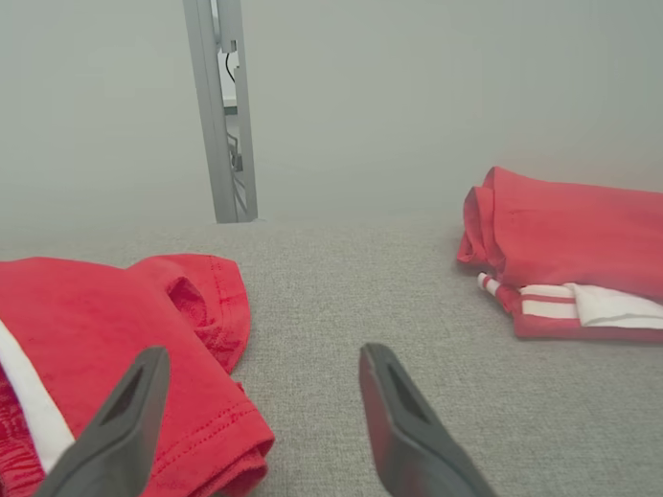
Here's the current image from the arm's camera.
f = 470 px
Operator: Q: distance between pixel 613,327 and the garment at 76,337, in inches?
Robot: Best guess: 10.4 in.
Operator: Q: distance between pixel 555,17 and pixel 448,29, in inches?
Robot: Best guess: 5.2 in.
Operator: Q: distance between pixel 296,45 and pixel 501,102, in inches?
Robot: Best guess: 11.7 in.
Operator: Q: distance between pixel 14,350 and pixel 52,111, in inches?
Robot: Best guess: 26.6 in.
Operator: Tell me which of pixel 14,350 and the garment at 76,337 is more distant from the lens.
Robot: That's the garment at 76,337.
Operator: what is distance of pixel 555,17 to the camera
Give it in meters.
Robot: Around 0.696 m.
